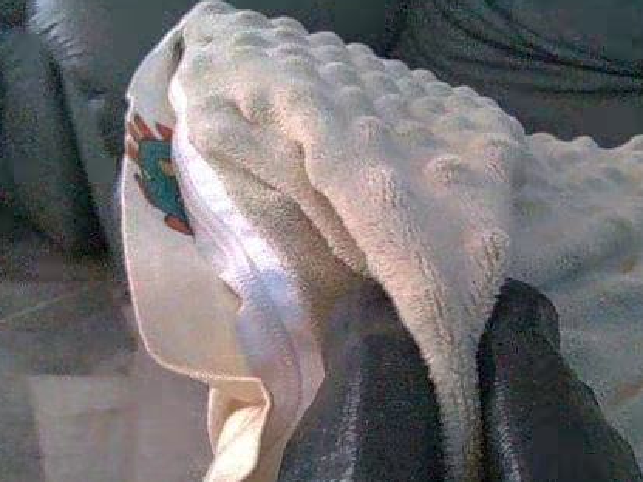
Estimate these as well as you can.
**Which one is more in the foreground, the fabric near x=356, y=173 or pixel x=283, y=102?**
fabric near x=356, y=173

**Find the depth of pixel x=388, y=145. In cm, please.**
11.0

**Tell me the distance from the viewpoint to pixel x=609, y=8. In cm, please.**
86.1

